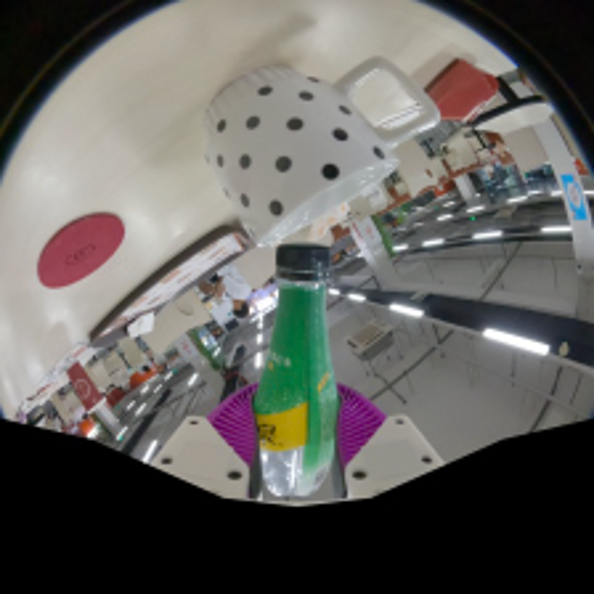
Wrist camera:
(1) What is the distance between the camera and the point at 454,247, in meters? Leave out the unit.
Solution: 5.3
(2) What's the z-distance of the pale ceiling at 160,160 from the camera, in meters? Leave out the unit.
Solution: 0.1
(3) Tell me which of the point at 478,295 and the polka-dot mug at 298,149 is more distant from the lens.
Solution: point at 478,295
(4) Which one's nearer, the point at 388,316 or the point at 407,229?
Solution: point at 388,316
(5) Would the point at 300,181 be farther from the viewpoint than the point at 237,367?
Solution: nope
